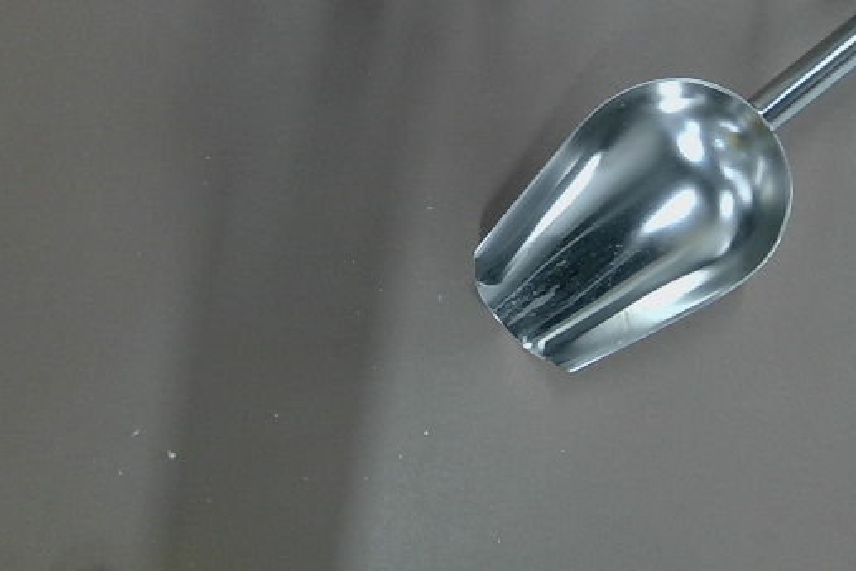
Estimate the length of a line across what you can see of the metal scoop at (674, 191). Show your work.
True span ≈ 19.8 cm
Opposite edges: (521, 345), (841, 24)
Span in pixels = √((841 − 521)² + (345 − 24)²) = 453 px
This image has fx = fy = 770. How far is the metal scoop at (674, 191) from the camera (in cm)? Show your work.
Distance = focal length × true span / span in pixels = 770 × 19.8 / 453 = 33.7 cm
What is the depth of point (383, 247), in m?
0.358
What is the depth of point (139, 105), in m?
0.354
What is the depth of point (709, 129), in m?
0.331
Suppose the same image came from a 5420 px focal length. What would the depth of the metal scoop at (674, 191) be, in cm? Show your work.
Distance = focal length × true span / span in pixels = 5420 × 19.8 / 453 = 236.9 cm
